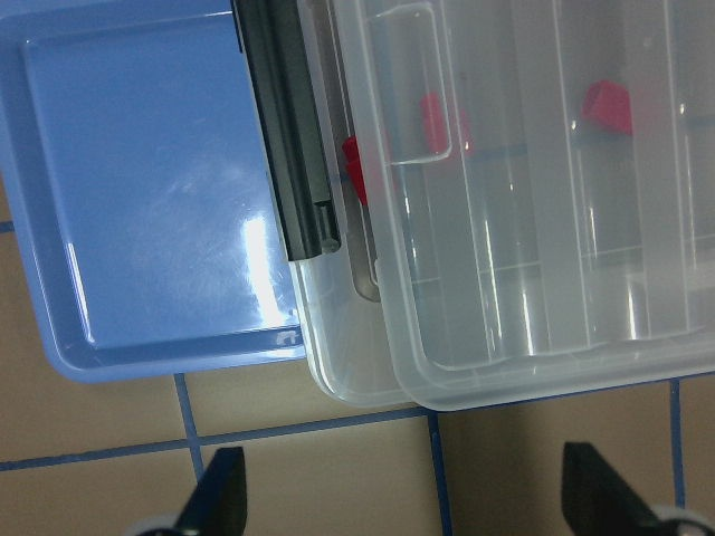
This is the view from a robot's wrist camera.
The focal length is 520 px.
### Guess how far point column 240, row 422 is from the lens. (Unit: metres)
Approximately 0.514 meters

### what is distance of point column 172, row 472 to the camera
(Unit: metres)
Approximately 0.523 meters

### Find the depth of point column 31, row 126. (Unit: metres)
Approximately 0.454 meters

